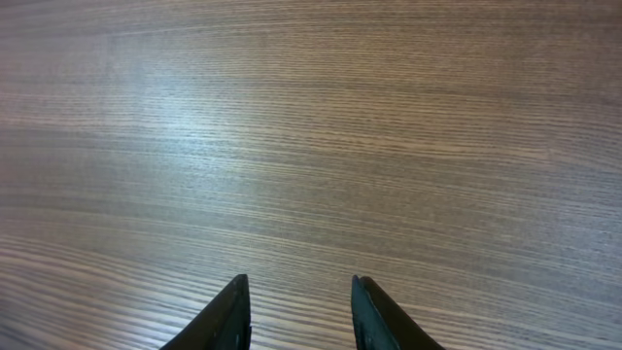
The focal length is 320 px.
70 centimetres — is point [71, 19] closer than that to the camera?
yep
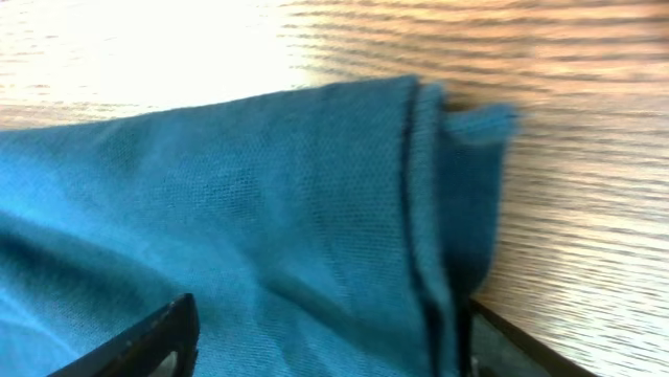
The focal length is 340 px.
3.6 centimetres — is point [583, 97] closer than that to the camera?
nope
